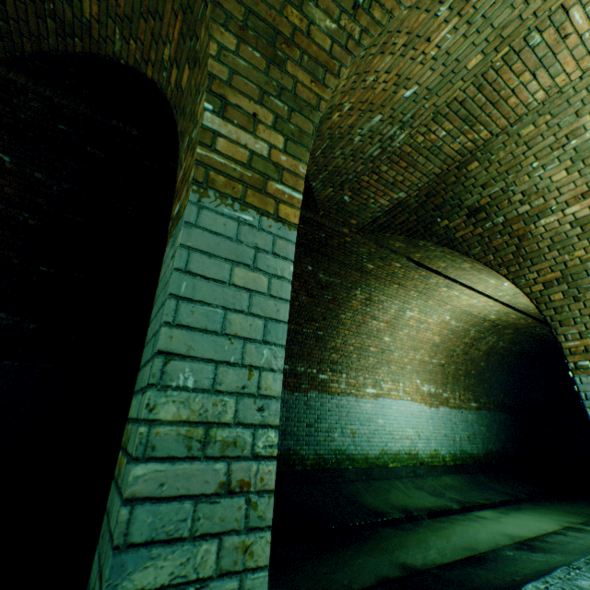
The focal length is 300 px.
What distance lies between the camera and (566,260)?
3932mm

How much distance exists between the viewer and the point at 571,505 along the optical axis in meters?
7.53

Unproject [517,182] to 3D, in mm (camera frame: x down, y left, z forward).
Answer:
(-1484, -2926, 3877)

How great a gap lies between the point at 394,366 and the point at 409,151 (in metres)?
6.35

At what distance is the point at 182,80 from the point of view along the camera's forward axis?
1733 mm

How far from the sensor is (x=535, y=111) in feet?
10.7

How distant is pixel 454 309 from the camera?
848 centimetres

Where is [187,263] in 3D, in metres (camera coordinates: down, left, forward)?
(-0.11, 0.37, 1.01)

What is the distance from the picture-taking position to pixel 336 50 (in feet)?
5.53

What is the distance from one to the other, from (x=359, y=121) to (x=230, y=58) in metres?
2.16

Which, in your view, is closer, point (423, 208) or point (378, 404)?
point (423, 208)

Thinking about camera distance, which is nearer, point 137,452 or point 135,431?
point 137,452

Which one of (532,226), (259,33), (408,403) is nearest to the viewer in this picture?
(259,33)

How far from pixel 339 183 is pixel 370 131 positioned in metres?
0.97

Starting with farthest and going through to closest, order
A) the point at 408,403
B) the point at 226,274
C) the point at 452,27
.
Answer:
the point at 408,403, the point at 452,27, the point at 226,274

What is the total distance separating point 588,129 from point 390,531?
6265 mm

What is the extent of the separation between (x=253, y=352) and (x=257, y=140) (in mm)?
954

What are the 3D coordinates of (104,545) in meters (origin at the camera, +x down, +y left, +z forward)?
(0.71, 0.54, 0.83)

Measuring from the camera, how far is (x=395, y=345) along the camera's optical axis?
8578 millimetres

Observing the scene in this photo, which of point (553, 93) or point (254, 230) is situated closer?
point (254, 230)

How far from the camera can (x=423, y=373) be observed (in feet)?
30.3

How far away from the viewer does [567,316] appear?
396 centimetres

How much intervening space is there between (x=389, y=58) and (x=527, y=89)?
182cm
